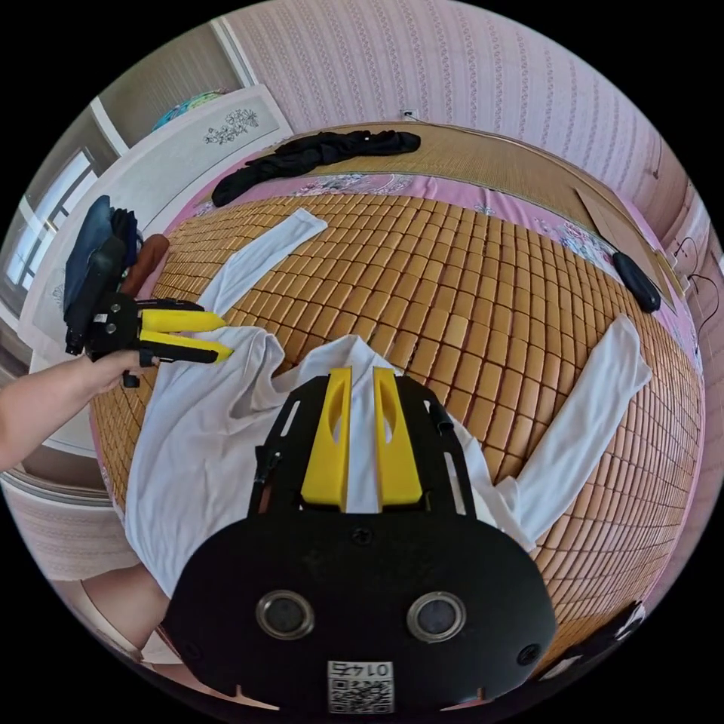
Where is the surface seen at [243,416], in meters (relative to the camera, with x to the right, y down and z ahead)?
(-0.135, 0.052, 0.214)

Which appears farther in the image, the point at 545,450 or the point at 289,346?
the point at 289,346

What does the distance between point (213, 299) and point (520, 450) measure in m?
0.466

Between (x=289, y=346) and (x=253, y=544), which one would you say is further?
(x=289, y=346)

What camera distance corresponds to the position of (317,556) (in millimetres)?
39

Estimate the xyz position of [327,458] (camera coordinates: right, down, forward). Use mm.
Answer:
(-12, 30, 69)

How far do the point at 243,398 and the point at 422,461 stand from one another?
22.1 cm

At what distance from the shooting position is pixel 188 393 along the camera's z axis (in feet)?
0.771

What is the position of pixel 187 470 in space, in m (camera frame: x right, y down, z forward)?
(-0.221, 0.126, 0.195)

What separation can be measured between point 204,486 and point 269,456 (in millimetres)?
222

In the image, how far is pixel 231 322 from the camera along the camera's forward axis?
27.4 cm

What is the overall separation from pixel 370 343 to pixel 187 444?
0.263m

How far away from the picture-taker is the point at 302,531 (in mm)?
44

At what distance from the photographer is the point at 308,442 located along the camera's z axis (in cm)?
7.5

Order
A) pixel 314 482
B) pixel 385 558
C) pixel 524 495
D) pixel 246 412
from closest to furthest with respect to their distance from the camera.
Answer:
1. pixel 385 558
2. pixel 314 482
3. pixel 524 495
4. pixel 246 412

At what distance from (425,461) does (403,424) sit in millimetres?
18

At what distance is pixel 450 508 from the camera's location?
53mm

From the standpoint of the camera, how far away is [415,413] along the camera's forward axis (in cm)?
8.5

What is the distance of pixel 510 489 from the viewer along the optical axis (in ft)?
0.469

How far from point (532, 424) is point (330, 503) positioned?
198 millimetres

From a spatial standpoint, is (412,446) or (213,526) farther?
(213,526)

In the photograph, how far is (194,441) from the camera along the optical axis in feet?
0.686

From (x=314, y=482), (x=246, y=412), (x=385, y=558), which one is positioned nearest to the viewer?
(x=385, y=558)
